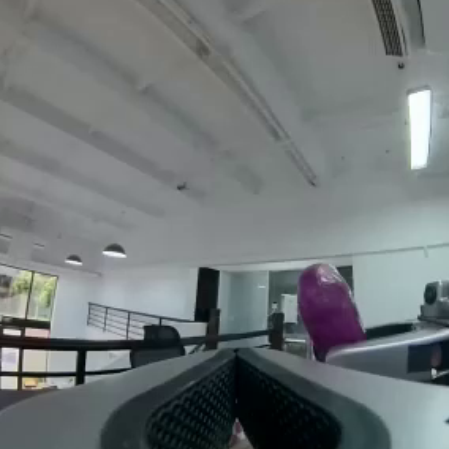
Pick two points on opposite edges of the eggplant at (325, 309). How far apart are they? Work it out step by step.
True size ≈ 5.1 cm
Opposite edges: (299, 320), (354, 298)
Apparent size = √((354 - 299)² + (320 - 298)²) = 59 px
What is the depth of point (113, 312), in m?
6.782
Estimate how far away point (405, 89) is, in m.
2.076
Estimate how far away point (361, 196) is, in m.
3.563
